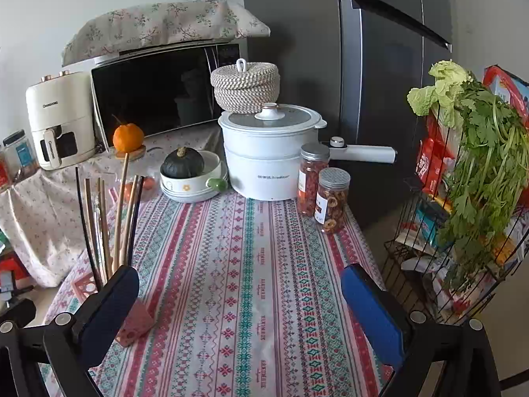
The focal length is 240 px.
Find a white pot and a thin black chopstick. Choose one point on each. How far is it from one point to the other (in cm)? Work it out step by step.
White pot: pixel (262, 143), depth ≈ 45.6 cm
Thin black chopstick: pixel (94, 272), depth ≈ 27.9 cm
Difference across the image ≈ 32.1 cm
Depth difference = 45.6 - 27.9 = 17.7 cm
Total distance = √(difference across the image² + depth difference²) = √(32.1² + 17.7²) = 36.7 cm
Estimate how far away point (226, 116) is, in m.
0.549
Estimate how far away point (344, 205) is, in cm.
42.3
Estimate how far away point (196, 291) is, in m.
0.365
